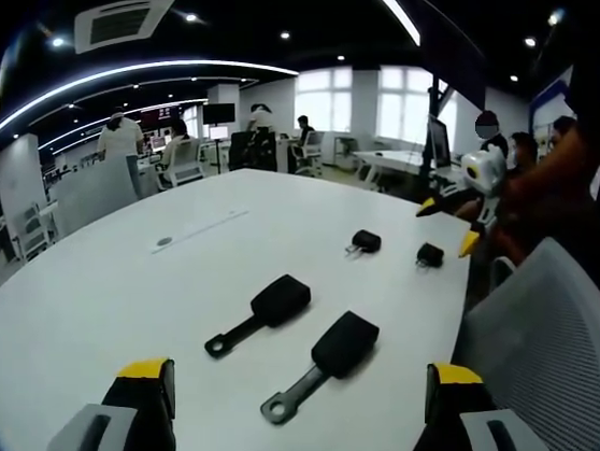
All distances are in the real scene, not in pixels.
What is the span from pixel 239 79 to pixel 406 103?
4.16 metres

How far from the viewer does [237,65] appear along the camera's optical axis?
4102mm

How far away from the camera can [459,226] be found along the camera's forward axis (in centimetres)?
57.0

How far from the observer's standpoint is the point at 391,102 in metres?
3.71

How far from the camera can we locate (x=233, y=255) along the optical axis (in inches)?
16.89

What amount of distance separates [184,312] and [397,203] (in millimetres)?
685

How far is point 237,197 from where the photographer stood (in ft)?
2.55

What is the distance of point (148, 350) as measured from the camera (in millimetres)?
216

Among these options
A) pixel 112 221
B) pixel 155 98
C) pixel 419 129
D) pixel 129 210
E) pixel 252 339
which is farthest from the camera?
pixel 155 98

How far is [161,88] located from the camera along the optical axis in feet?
14.24

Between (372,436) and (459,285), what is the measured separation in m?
0.31

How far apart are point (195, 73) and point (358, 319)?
5.94 meters

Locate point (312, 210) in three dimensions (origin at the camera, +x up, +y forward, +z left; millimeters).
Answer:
(42, 640, -35)

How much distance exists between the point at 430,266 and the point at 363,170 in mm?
2207

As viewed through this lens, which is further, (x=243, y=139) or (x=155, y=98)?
(x=155, y=98)

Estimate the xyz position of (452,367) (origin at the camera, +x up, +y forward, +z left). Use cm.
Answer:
(-6.3, 7.3, -7.2)

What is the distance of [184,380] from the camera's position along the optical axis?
0.615 ft

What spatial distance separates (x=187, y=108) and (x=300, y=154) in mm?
4315

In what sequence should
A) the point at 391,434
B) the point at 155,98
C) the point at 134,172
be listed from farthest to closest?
the point at 155,98 → the point at 134,172 → the point at 391,434

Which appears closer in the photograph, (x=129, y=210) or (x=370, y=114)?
(x=129, y=210)

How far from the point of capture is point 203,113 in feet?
10.04

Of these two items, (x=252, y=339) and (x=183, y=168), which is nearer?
(x=252, y=339)

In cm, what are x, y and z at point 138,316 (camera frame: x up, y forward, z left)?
(-13.3, 26.7, 25.4)
